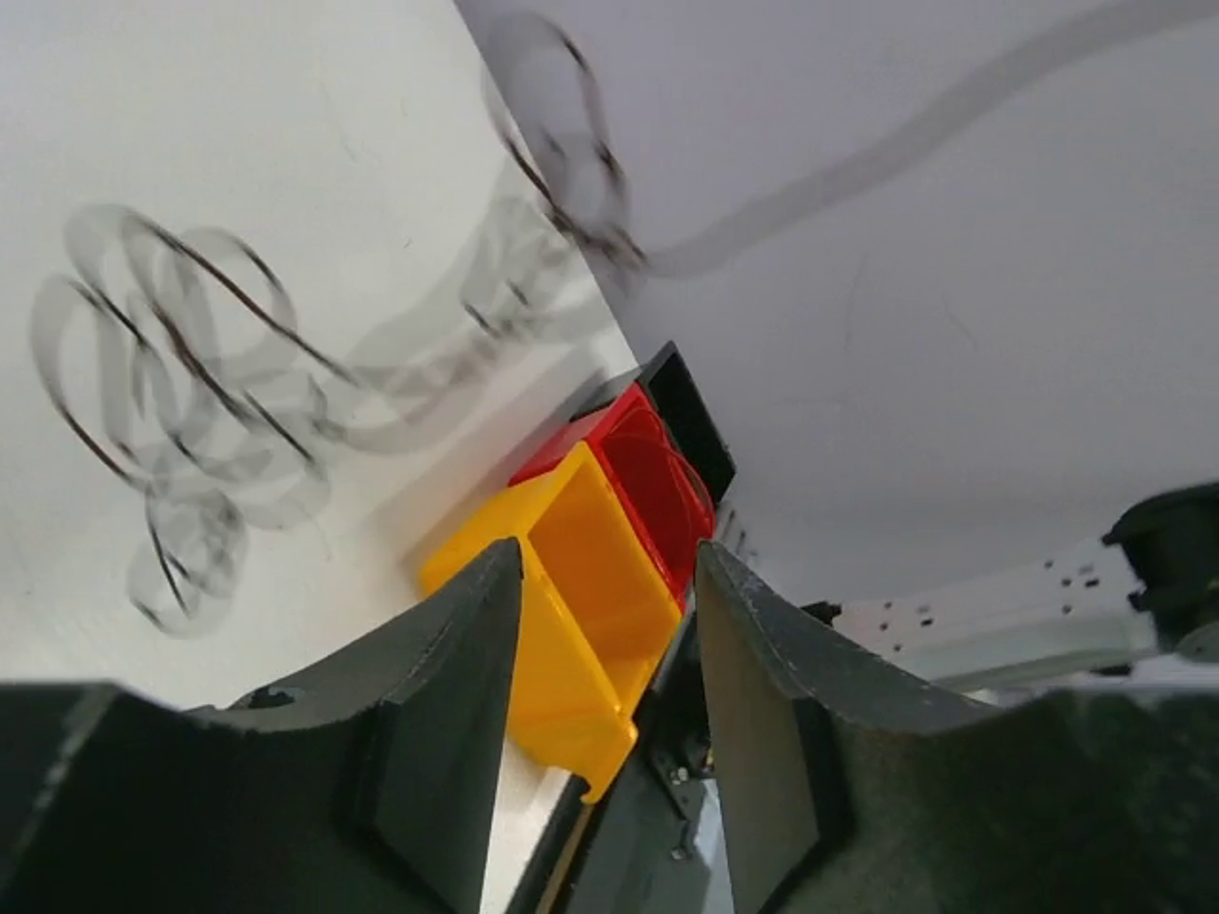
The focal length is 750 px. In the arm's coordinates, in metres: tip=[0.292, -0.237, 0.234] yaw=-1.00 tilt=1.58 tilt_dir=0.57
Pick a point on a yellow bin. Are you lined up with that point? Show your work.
Yellow bin: pixel (599, 614)
Where the gripper would land if lowered vertically: (41, 756)
Offset right in the image ≈ 0.278 m
Offset up in the image ≈ 0.171 m
Image right, in the arm's axes = (cos(yaw), sin(yaw)) = (cos(-1.00), sin(-1.00)) = (0.540, -0.841)
Image up, in the arm's axes = (-sin(yaw), cos(yaw)) = (0.841, 0.540)
Move = offset right × image right + offset up × image up = 0.278 × (0.540, -0.841) + 0.171 × (0.841, 0.540) = (0.294, -0.141) m
New position = tip + move = (0.292, -0.237) + (0.294, -0.141) = (0.586, -0.378) m
Length of the move = √(0.294² + (-0.141)²) = 0.326 m
Lined up (within 0.02 m)? 0.326 ≥ 0.02, so no
